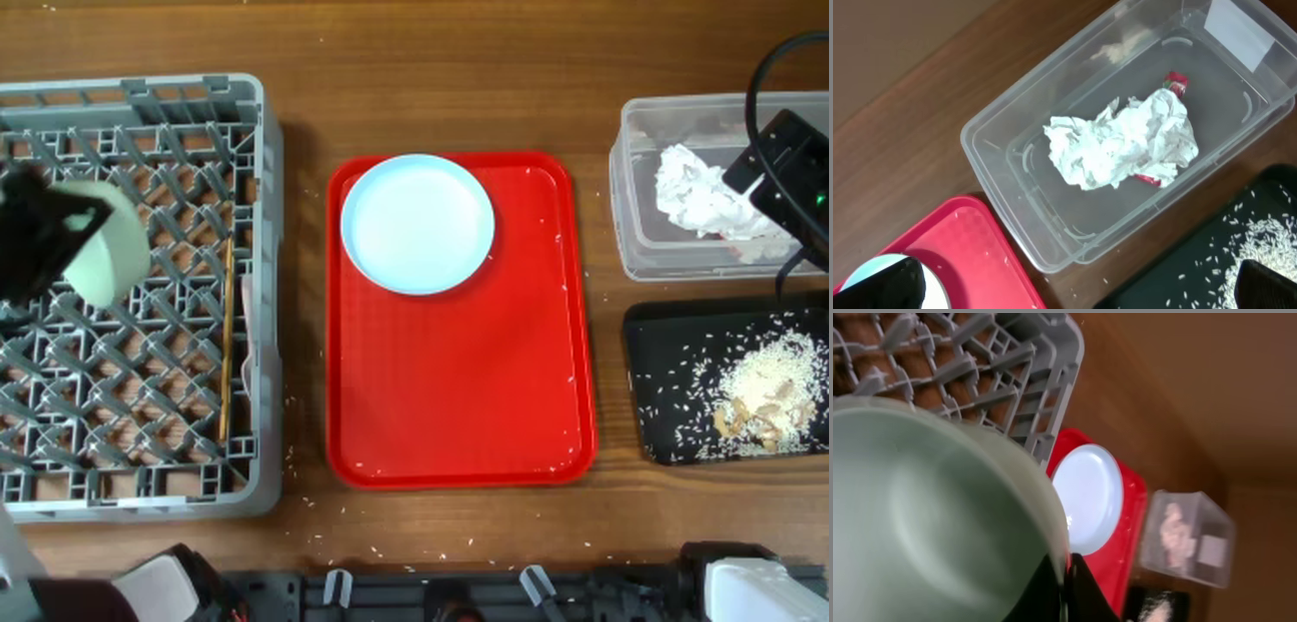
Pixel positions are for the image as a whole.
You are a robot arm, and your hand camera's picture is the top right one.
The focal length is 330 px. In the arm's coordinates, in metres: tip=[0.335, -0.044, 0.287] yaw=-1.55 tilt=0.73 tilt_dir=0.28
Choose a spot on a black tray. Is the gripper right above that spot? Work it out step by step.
Black tray: at (1182, 286)
Spot straight below the gripper: (1137, 252)
Offset right in the image ≈ 0.049 m
Offset up in the image ≈ -0.036 m
Image right, in the arm's axes = (cos(yaw), sin(yaw)) = (cos(-1.55), sin(-1.55)) = (0.021, -1.000)
Image up, in the arm's axes = (-sin(yaw), cos(yaw)) = (1.000, 0.021)
Move = offset right * image right + offset up * image up = 0.049 * (0.021, -1.000) + (-0.036) * (1.000, 0.021) = (-0.035, -0.050) m
Target = tip + move = (0.335, -0.044) + (-0.035, -0.050) = (0.300, -0.094) m
Length of the move = sqrt((-0.035)^2 + (-0.050)^2) = 0.061 m
Lined up (within 0.02 m)? 0.061 >= 0.02, so no
